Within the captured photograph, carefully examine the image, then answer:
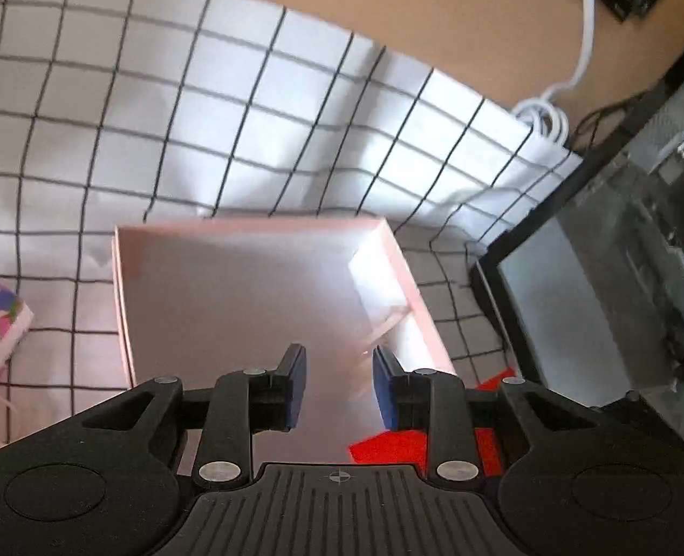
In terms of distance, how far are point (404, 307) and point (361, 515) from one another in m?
0.253

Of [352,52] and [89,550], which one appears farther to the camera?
[352,52]

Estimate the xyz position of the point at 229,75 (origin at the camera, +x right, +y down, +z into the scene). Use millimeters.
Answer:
(-74, -131, 233)

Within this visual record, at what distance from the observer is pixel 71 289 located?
228 mm

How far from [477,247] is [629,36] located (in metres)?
0.287

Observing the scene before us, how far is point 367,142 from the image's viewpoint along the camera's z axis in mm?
324

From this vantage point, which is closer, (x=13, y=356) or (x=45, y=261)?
(x=13, y=356)

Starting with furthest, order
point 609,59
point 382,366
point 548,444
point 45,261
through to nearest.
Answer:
1. point 609,59
2. point 45,261
3. point 382,366
4. point 548,444

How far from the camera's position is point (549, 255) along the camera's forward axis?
35.4 centimetres

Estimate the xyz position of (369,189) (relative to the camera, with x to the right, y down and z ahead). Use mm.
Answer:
(25, -79, 354)

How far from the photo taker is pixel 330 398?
26.0 cm

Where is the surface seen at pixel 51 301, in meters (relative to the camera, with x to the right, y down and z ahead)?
(-0.190, 0.018, 0.215)

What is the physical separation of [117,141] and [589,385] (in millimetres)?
424

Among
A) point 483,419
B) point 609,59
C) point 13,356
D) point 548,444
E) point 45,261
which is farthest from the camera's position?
point 609,59

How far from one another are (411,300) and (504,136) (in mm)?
165

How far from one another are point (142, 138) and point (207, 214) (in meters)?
0.073

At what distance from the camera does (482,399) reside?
9.3cm

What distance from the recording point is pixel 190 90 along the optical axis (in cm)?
23.2

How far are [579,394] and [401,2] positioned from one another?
1.183ft

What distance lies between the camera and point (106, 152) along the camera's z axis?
21.9cm

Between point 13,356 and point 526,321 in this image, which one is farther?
point 526,321

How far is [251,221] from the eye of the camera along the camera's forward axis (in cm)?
25.3

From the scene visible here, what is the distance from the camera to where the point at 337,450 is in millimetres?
239
